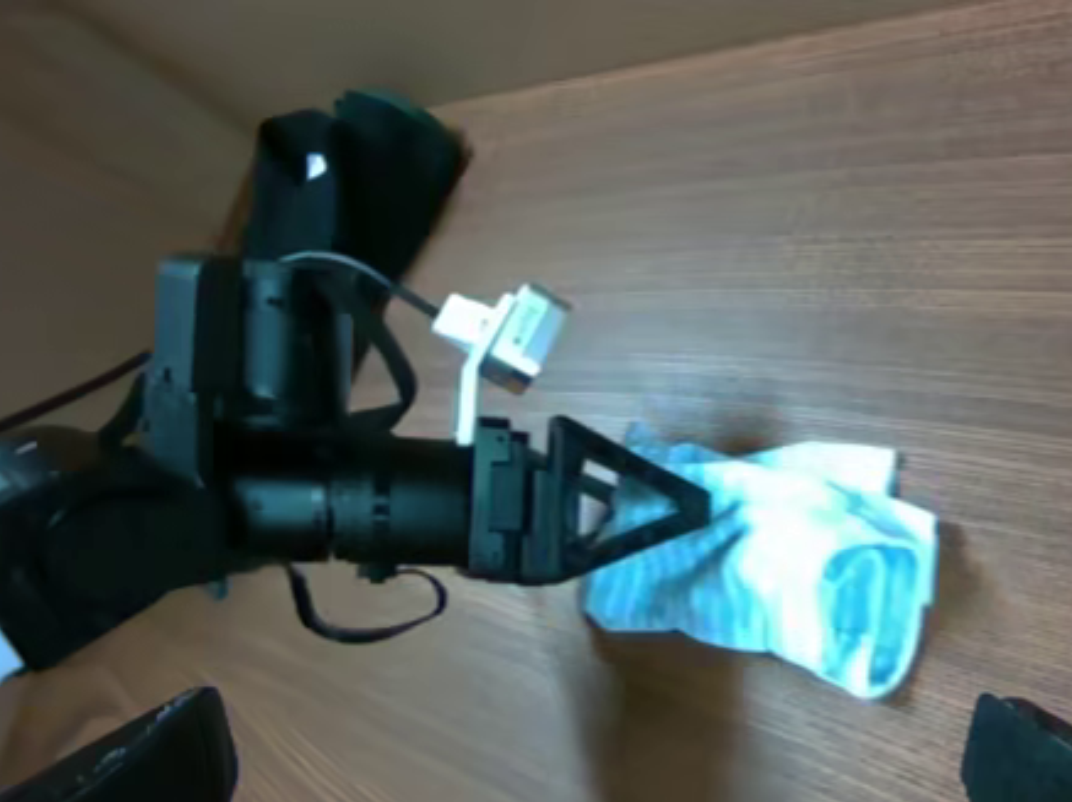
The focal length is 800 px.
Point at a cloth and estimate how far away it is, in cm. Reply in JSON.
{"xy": [798, 580], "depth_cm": 32.3}
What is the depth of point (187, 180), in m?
0.818
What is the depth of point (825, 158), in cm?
43.2
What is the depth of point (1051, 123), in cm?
36.7
